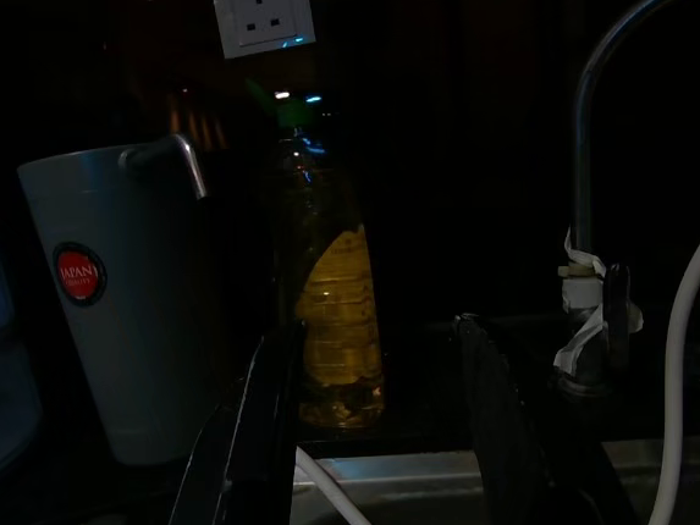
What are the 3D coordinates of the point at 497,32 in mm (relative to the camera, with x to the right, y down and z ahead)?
(122, -190, 402)

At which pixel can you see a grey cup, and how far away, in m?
[122, 303], 0.342 m

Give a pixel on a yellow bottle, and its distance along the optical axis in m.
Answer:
[339, 329], 0.402 m

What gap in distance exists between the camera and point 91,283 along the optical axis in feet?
1.11

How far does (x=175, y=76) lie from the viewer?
429 millimetres

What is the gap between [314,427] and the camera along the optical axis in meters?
0.41

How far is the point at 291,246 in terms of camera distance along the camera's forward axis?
1.295 ft

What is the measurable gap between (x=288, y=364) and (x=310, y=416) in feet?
1.16

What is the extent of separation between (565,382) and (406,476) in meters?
0.15

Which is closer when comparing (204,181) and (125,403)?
(204,181)

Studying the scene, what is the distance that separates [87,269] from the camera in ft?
1.10

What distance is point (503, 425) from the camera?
0.08 metres

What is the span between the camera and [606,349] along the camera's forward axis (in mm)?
344

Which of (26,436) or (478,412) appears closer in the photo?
(478,412)

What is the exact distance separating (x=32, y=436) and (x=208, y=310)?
20.1 cm

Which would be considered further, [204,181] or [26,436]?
[26,436]

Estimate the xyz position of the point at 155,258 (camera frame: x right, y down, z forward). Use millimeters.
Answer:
(-138, -3, 345)

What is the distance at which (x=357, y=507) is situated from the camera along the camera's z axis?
36.1cm

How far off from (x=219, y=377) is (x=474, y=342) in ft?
1.06
